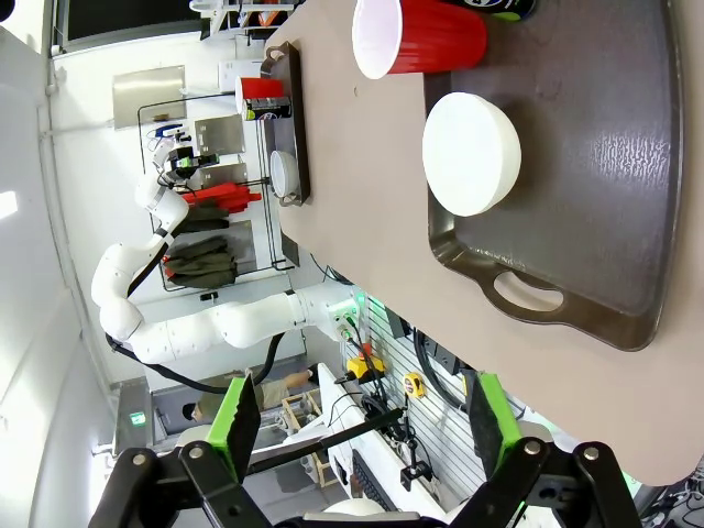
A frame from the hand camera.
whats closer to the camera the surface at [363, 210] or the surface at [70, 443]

surface at [363, 210]

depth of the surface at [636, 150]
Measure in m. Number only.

0.230

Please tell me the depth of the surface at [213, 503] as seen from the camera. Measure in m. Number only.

0.075

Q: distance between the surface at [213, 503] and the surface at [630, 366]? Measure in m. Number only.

0.325

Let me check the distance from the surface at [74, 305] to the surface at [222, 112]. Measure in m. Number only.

2.530

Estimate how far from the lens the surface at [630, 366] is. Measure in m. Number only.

0.270

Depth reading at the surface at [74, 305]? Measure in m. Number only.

3.416

